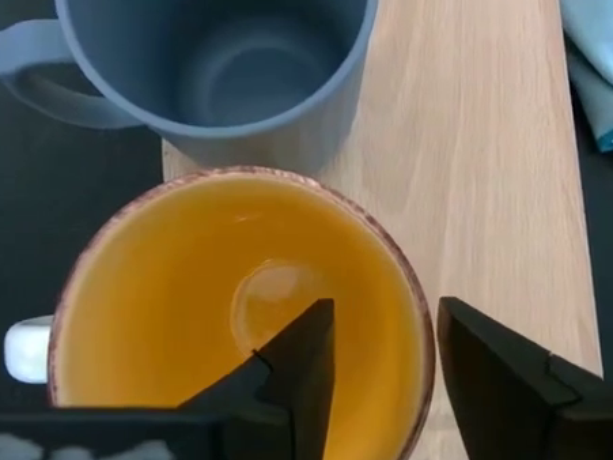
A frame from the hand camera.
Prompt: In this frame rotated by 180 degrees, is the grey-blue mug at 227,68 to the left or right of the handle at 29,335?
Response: left

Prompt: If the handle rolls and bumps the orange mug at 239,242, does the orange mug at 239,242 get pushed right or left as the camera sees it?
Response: right

